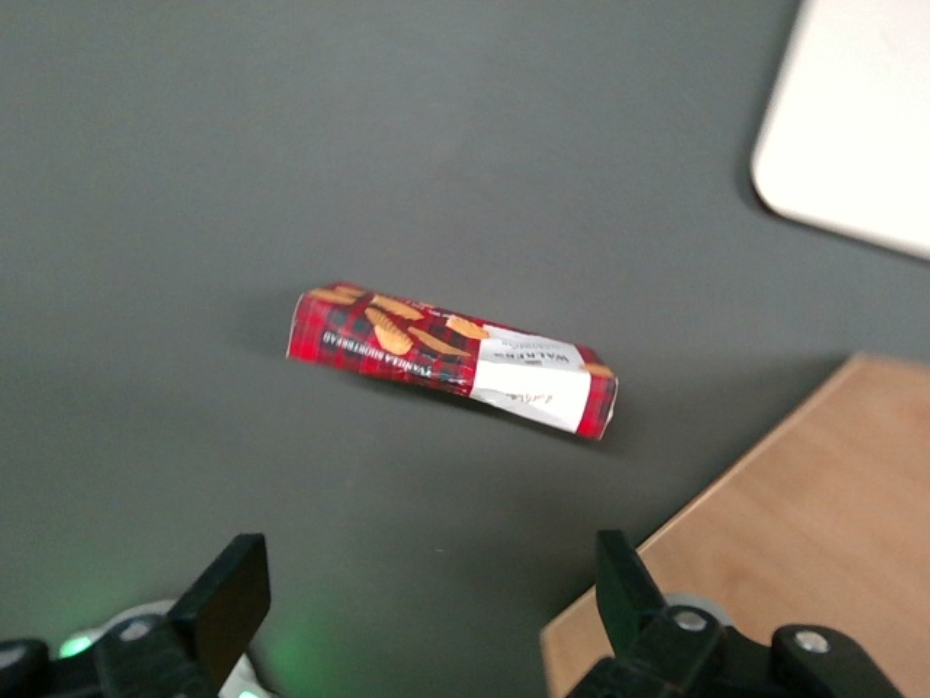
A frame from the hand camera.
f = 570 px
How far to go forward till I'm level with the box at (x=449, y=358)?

Roughly 7.8 inches ahead of the tips.

